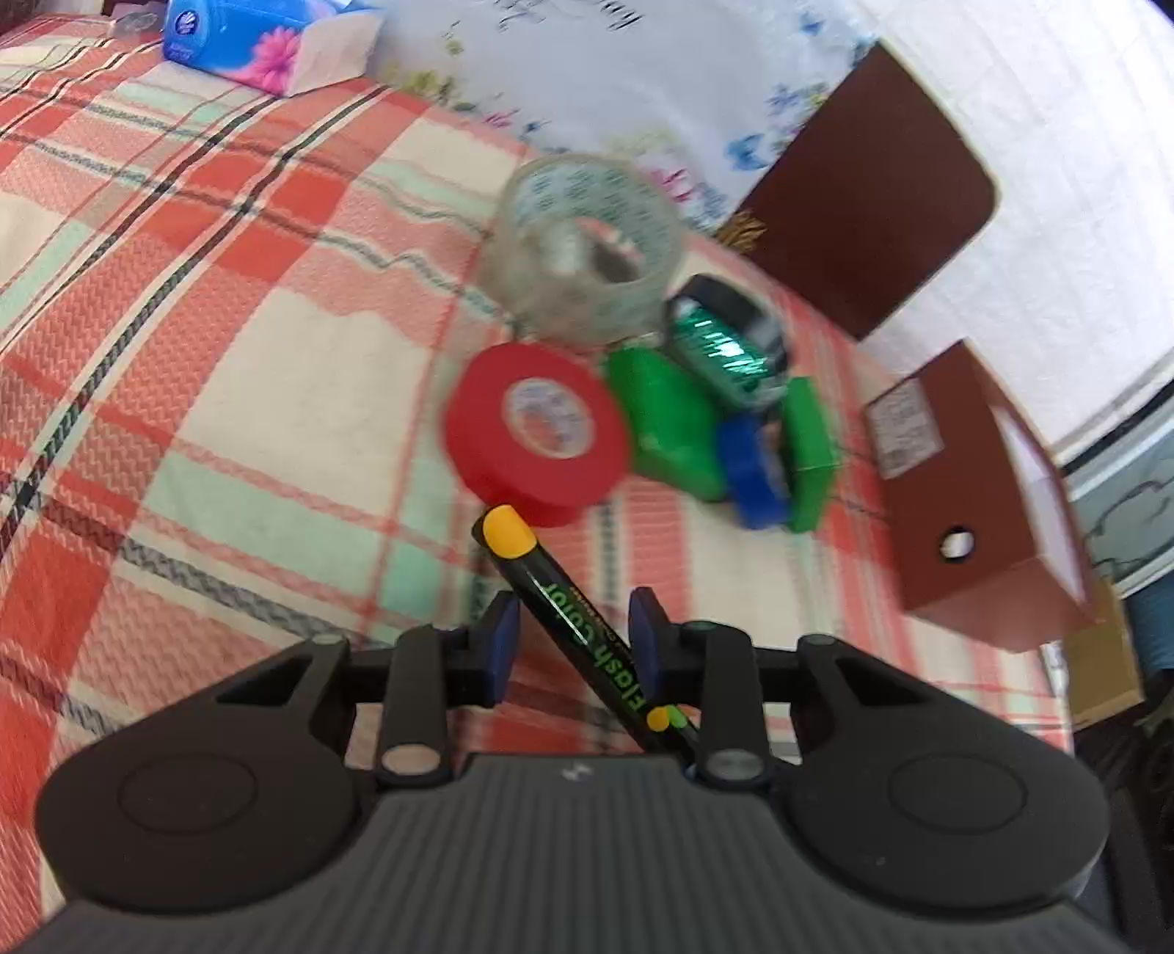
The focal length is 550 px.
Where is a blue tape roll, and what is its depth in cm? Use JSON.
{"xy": [756, 478], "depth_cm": 23.6}
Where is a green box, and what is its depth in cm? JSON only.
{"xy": [808, 452], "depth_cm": 24.3}
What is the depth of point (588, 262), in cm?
25.9
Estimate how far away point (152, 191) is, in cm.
17.3
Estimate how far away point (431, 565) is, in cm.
16.9
